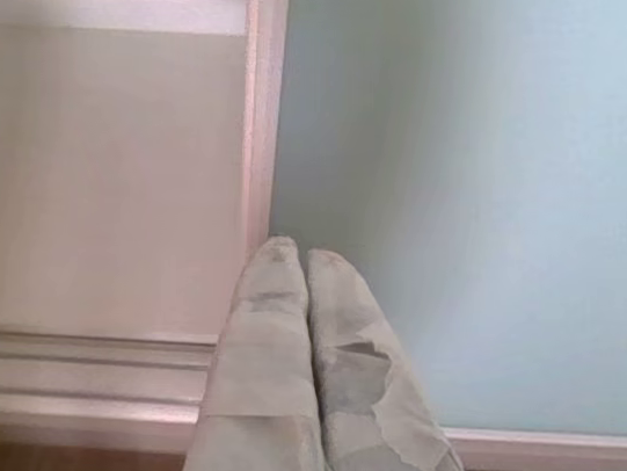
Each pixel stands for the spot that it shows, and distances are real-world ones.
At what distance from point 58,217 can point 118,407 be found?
0.255 metres

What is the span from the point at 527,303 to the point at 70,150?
59.0cm

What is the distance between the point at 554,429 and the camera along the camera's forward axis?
0.806 metres

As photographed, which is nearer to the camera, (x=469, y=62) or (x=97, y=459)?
(x=469, y=62)

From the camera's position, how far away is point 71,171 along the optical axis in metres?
0.902

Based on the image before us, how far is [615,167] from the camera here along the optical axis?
1.568 ft

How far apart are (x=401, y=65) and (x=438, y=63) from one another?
1.9 cm

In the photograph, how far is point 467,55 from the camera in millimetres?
399

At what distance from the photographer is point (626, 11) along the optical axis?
0.388 metres

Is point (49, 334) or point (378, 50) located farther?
point (49, 334)

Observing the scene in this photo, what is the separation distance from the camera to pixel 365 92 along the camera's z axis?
1.355 ft

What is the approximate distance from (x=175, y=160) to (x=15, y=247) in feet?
0.733

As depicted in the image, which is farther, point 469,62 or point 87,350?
point 87,350

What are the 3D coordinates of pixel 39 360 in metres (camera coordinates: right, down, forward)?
(-0.294, 0.134, 0.764)

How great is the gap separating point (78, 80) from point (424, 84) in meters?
0.695

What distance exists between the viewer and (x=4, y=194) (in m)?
0.873

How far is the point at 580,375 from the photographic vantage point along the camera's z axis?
0.723 metres

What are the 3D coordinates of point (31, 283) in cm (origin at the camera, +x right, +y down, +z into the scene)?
(-32.0, 5.4, 81.3)

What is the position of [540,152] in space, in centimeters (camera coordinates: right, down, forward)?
(13.2, -4.7, 46.2)

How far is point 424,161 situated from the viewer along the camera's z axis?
45.8cm

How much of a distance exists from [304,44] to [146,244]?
52.2cm
